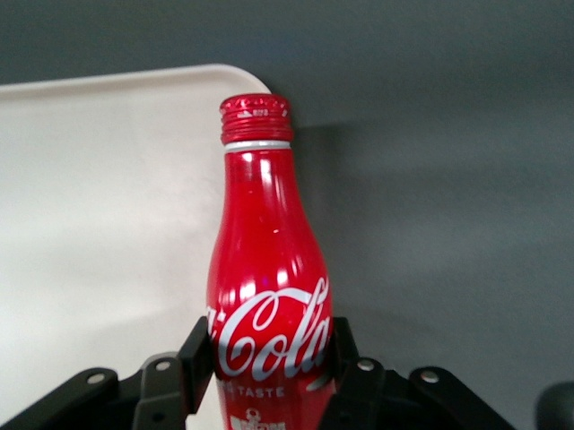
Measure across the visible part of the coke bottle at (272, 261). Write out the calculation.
Real size: about 4.5 cm
Opposite edges: (210, 263), (322, 261)
Size in the image = sqrt((322 - 210)^2 + (263 - 261)^2) = 112 px
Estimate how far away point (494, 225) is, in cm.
20.9
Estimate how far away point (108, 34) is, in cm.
19.4
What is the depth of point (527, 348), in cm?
21.7
